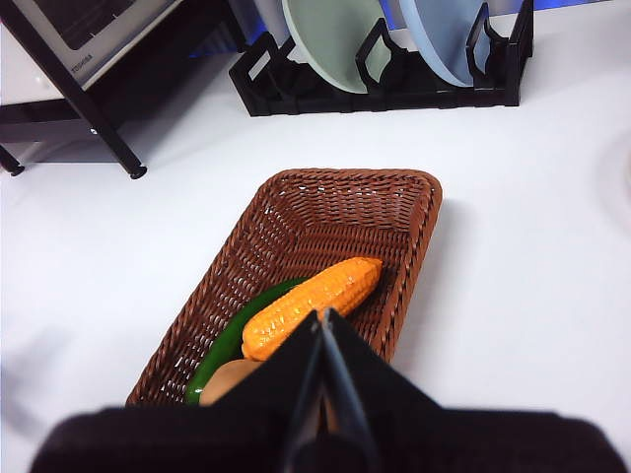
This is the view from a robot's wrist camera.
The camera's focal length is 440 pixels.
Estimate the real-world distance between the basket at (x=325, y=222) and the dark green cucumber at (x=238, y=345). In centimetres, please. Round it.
roughly 17 cm
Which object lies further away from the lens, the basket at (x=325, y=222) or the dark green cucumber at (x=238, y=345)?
the basket
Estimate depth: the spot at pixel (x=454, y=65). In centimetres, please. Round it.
roughly 53 cm
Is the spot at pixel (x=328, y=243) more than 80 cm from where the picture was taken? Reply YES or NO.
NO
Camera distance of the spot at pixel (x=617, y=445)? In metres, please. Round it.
roughly 0.28 m
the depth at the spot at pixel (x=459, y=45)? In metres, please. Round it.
roughly 0.55 m
